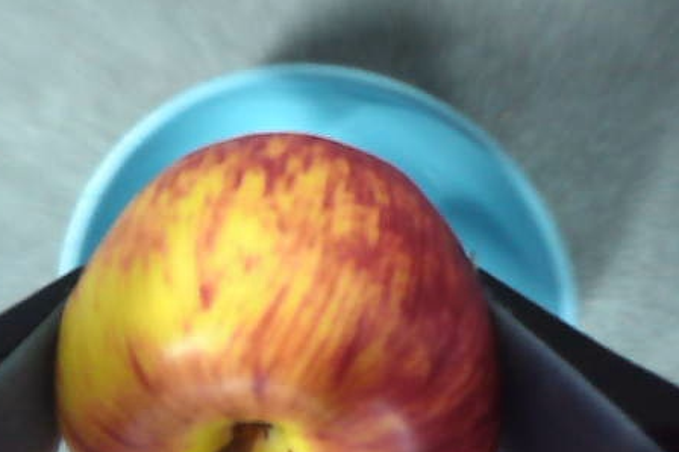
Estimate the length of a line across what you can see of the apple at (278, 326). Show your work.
Real size: about 6.3 cm
Edges: (61, 326), (491, 326)
Apparent size = 491 - 61 = 430 px
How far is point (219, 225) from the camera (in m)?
0.090
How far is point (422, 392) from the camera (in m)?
0.086
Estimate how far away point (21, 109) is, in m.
0.225
